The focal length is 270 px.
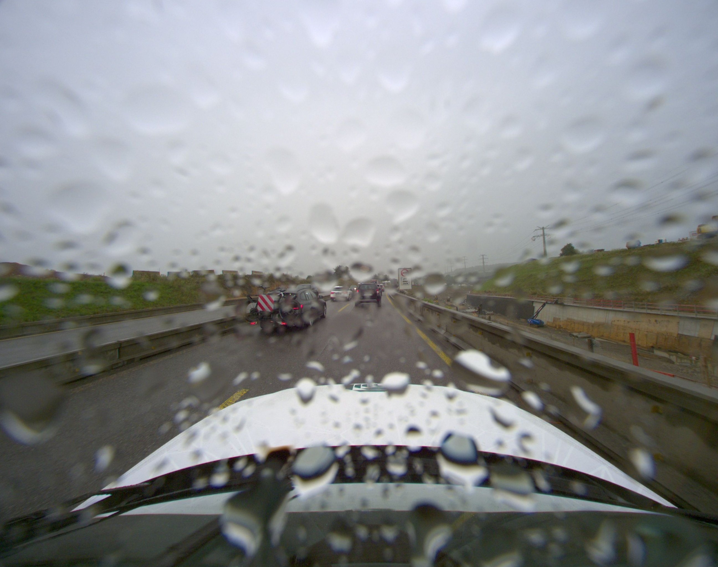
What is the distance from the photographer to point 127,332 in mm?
9598

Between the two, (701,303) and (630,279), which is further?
(630,279)

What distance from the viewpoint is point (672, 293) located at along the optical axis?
38.4m

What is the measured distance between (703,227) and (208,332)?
79467 mm

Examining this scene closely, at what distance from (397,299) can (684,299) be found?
42713mm

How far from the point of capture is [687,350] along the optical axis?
31.7m

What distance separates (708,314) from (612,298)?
18706 mm

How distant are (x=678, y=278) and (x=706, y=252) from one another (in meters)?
7.60

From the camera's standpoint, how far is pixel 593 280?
193 ft

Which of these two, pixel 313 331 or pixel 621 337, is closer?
pixel 313 331

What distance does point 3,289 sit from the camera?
15.7m

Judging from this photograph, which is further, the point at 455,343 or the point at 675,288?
the point at 675,288

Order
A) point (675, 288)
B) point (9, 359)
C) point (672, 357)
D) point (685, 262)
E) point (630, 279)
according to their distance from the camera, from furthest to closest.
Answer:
point (630, 279), point (685, 262), point (675, 288), point (672, 357), point (9, 359)

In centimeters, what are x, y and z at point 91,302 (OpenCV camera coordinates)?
(-1910, 140, 1885)

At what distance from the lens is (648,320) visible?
36966mm

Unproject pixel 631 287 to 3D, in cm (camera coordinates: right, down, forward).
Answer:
(4631, 97, 4651)

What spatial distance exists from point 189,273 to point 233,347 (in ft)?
118

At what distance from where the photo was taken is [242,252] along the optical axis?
7.83m

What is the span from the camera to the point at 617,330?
137ft

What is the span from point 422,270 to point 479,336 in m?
20.3

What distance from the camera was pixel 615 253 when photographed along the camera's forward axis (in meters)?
67.7

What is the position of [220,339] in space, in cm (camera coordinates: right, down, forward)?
(-405, 161, 756)

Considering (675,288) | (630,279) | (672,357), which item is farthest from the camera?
(630,279)
